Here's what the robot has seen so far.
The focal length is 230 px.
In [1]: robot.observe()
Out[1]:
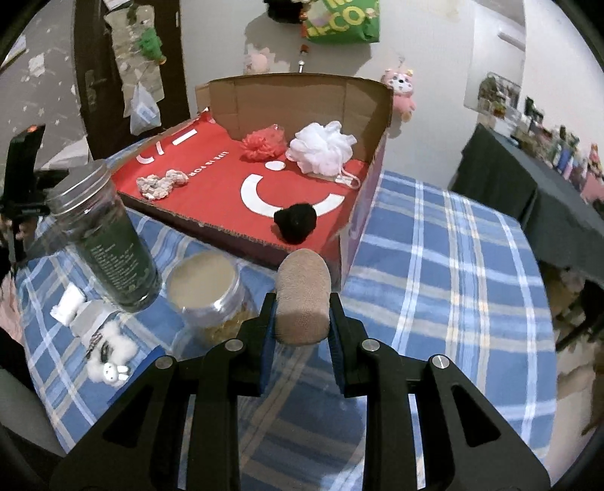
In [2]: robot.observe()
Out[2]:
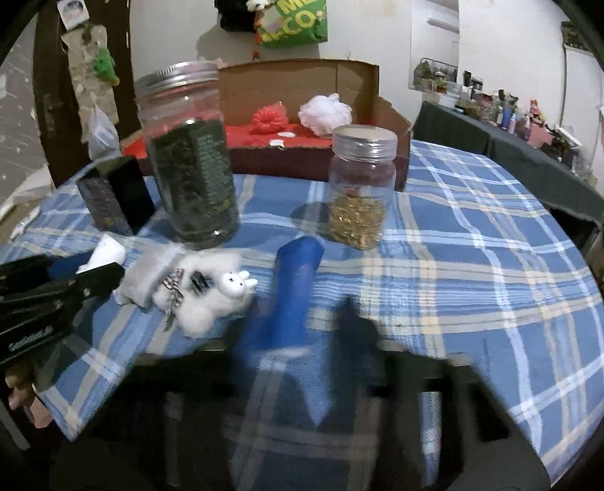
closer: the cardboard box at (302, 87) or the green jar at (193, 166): green jar
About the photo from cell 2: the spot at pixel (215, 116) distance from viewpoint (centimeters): 12
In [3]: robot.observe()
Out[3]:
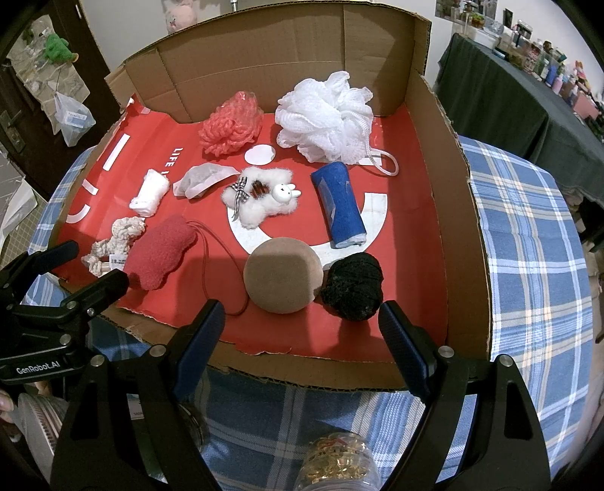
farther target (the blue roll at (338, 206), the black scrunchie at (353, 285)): blue roll
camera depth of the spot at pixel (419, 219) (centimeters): 16
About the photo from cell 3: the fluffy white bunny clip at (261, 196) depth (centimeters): 18
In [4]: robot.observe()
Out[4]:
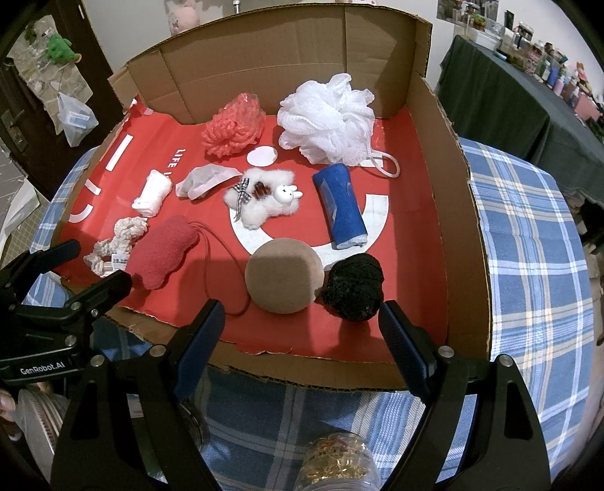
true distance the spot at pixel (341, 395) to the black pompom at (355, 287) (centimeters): 7
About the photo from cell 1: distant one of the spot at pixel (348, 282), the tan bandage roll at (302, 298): spot at pixel (348, 282)
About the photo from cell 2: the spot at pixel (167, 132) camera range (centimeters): 11
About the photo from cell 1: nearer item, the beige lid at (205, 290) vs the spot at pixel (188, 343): beige lid at (205, 290)
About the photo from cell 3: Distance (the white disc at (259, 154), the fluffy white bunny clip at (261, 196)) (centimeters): 7
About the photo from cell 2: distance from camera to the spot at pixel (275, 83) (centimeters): 38
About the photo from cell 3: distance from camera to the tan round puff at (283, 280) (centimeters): 15
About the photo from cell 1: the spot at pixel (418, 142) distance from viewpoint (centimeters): 101
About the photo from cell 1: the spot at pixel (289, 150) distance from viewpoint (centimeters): 31
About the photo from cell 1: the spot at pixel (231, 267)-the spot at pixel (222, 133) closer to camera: spot at pixel (231, 267)
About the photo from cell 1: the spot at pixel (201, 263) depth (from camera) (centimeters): 11
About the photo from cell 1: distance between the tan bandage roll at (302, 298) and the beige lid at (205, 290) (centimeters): 5
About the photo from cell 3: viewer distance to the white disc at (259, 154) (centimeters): 22
